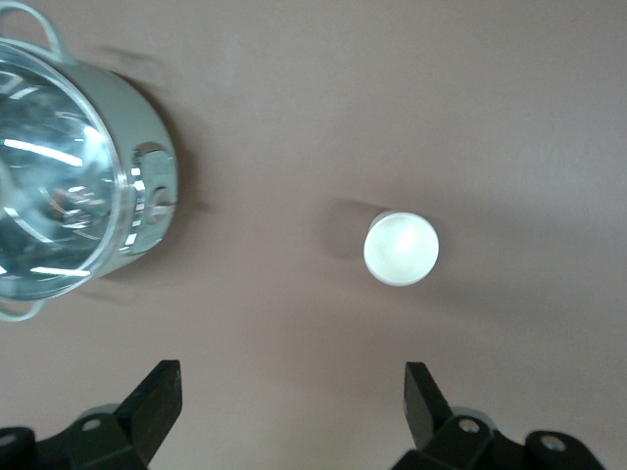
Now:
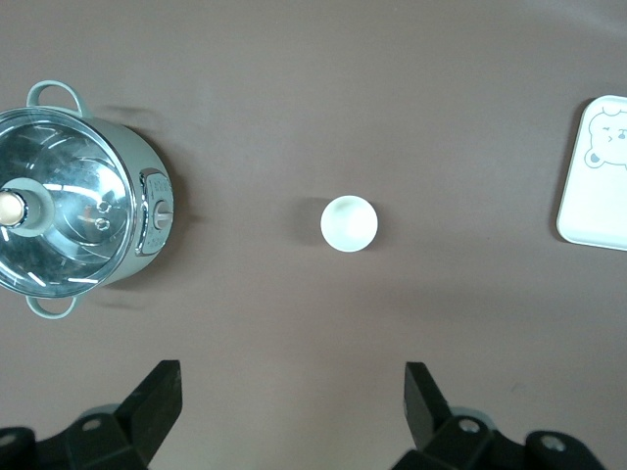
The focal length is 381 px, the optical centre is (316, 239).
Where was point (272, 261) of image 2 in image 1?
[292, 271]
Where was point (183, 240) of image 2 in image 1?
[186, 230]
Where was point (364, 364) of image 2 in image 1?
[384, 400]
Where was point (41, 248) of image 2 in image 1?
[2, 230]
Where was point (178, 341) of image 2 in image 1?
[169, 345]
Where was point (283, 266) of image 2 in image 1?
[304, 278]
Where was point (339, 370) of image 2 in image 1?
[353, 403]
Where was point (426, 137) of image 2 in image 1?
[511, 143]
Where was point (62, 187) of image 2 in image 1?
[36, 149]
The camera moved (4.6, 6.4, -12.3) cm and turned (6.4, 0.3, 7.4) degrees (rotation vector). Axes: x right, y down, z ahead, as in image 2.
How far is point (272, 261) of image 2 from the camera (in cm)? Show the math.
Same point in image 1: (292, 271)
Lens distortion: small
Corrected for the turn = (292, 271) rotated by (-6.4, -0.3, -7.4) degrees = (297, 317)
Parallax in y = 317 - 261 = 56 px
Pixels from centre = 317 - 239 = 78 px
Depth = (focal length * move down - pixels from centre * move ahead) / parallax = (381 * 6.4 - 78 * (-12.3)) / 56 = (2438.4 - (-959.4)) / 56 = 3397.8 / 56 = 60.7 cm
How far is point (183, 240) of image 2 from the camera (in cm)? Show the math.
Same point in image 1: (186, 230)
Lens distortion: small
Corrected for the turn = (186, 230) rotated by (-6.4, -0.3, -7.4) degrees = (186, 290)
Parallax in y = 290 - 240 = 50 px
Pixels from centre = 290 - 239 = 51 px
Depth = (focal length * move down - pixels from centre * move ahead) / parallax = (381 * 6.4 - 51 * (-12.3)) / 50 = (2438.4 - (-627.3)) / 50 = 3065.7 / 50 = 61.3 cm
